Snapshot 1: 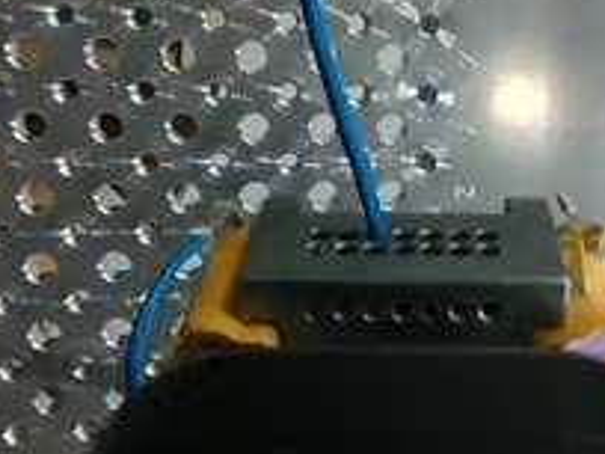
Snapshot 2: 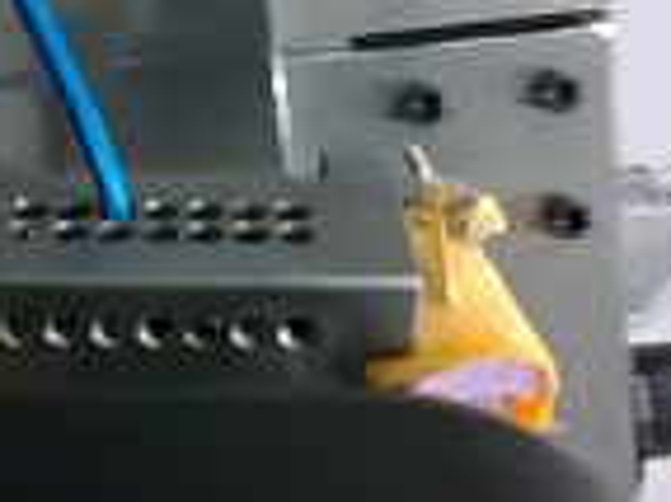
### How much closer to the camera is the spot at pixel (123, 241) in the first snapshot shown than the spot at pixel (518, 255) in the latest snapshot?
9.4 cm

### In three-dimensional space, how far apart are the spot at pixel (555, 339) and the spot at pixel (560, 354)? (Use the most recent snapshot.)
0.4 cm

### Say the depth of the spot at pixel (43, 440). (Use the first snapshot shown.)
28.3 cm

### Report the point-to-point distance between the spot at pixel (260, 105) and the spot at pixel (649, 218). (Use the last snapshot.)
10.7 cm

